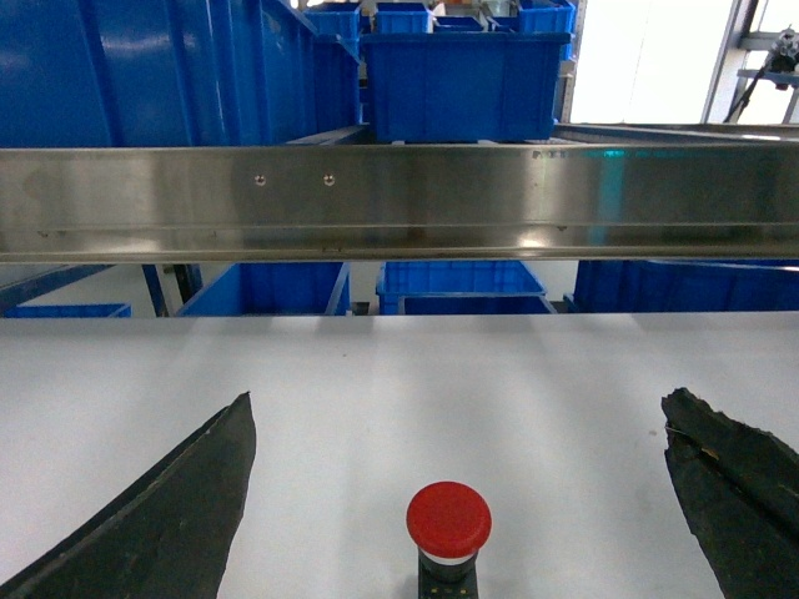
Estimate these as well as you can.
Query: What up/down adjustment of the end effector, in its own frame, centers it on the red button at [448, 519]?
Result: 12.8 cm down.
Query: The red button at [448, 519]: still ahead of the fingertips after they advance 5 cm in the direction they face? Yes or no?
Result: Yes.
